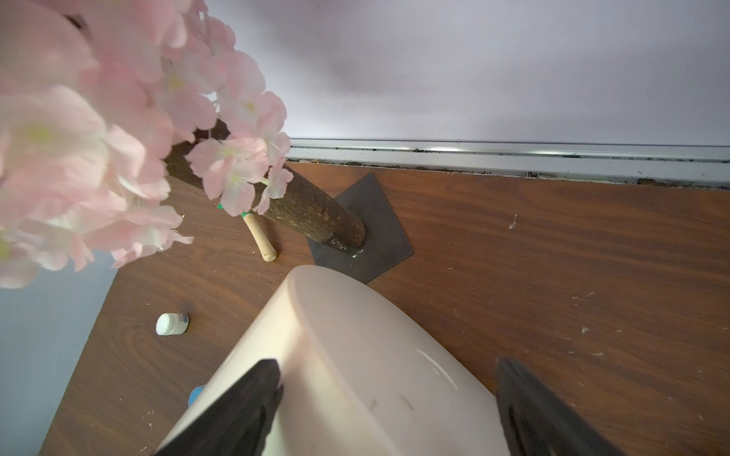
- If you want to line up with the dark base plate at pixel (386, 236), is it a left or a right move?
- It's right for the dark base plate at pixel (386, 236).
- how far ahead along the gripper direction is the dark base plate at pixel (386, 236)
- Still 0.261 m.
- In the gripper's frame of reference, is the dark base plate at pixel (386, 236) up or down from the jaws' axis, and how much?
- The up/down offset of the dark base plate at pixel (386, 236) from the tool axis, in the gripper's frame, is 0.083 m down.
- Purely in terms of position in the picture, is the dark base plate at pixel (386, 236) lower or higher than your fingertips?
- In the picture, the dark base plate at pixel (386, 236) appears higher than the fingertips.
